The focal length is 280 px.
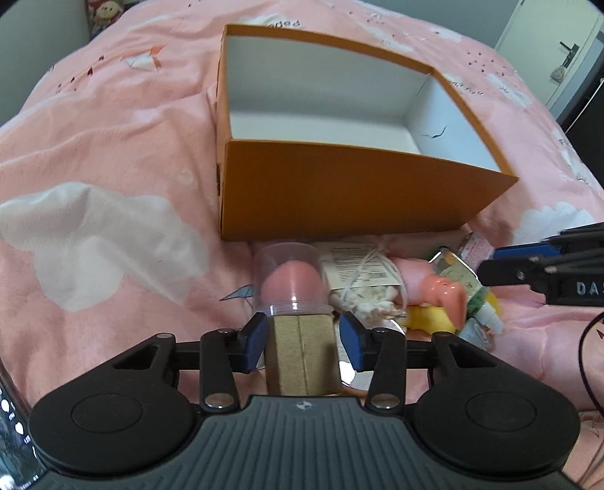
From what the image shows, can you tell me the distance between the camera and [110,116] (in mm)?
216

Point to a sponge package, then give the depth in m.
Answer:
[290, 286], 0.205 m

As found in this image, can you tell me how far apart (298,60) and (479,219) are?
31.3 centimetres

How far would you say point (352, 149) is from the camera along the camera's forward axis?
16.7 cm

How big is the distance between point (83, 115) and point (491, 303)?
0.487 meters

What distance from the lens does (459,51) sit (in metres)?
0.762

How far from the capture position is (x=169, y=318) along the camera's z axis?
155 mm

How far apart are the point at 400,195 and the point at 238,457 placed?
0.226m

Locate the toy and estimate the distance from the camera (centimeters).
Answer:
(441, 297), 20.1 centimeters

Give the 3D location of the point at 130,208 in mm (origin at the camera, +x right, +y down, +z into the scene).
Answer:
(-123, -31, 172)

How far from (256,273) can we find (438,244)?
0.704 feet

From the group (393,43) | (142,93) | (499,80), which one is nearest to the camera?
(142,93)

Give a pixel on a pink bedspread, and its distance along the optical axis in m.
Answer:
[113,150], 0.189 m

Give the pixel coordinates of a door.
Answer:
[566, 49]

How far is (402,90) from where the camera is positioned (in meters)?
0.356

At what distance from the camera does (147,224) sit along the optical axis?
176 millimetres

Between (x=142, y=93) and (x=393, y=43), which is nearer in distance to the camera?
(x=142, y=93)

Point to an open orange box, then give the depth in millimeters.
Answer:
(339,188), 204 millimeters

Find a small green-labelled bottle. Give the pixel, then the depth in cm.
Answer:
[457, 271], 26.9 cm

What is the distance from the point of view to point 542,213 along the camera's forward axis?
0.263 metres

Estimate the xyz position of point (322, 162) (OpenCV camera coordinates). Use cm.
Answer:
(1.2, -5.7, 17.4)

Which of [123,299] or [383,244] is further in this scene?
[383,244]

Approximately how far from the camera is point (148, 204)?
0.602 feet
